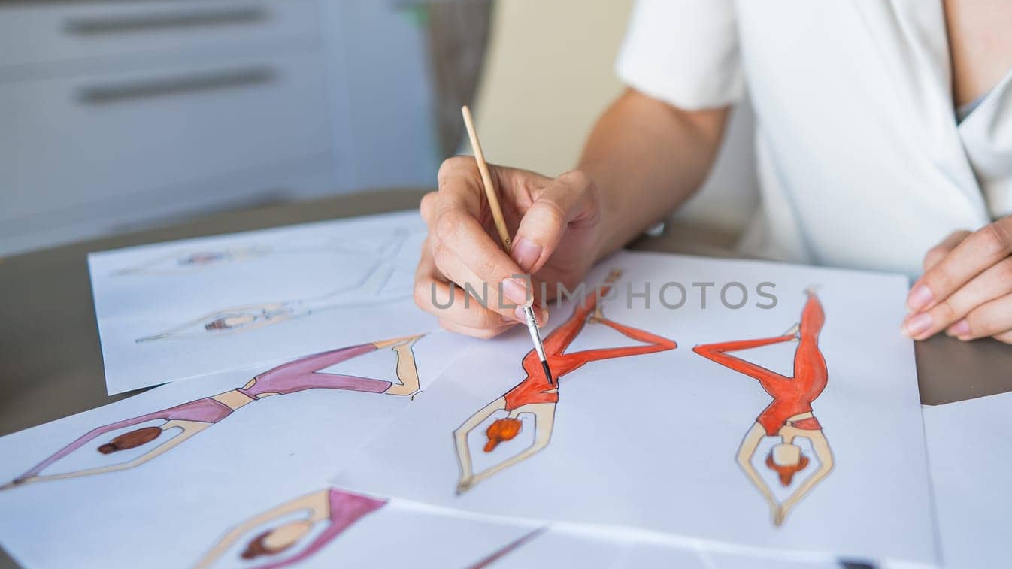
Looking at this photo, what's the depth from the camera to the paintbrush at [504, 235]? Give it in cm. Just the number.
62.9
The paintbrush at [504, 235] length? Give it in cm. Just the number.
16.8
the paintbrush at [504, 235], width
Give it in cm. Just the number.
0.6
